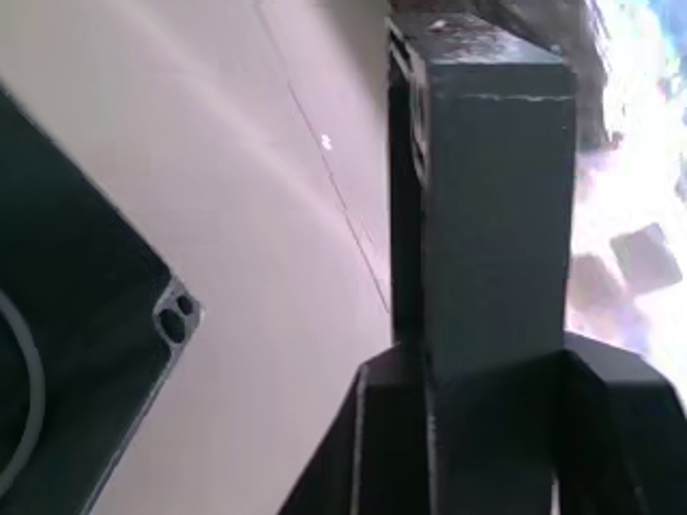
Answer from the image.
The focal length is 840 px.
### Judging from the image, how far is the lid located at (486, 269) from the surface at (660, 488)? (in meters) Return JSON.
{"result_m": 0.028}

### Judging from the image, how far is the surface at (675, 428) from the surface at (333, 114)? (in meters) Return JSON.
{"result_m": 0.340}

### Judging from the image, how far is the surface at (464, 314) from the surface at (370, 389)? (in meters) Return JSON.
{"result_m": 0.012}

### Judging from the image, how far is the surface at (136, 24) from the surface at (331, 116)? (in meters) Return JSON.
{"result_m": 0.126}

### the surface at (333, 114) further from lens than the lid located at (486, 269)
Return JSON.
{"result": true}

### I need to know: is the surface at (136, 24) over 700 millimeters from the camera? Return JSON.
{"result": false}

